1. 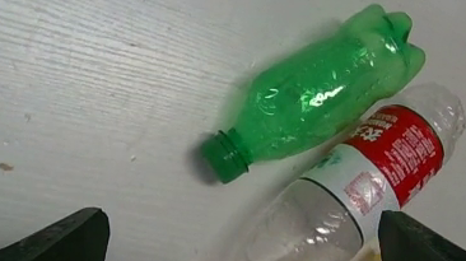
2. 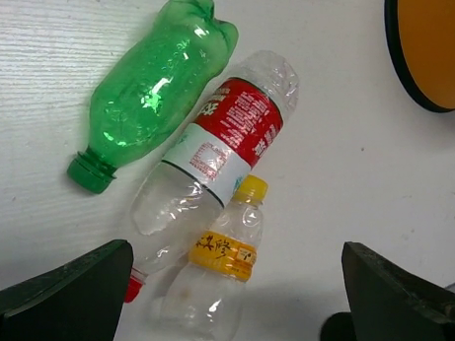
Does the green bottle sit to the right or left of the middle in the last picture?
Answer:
Left
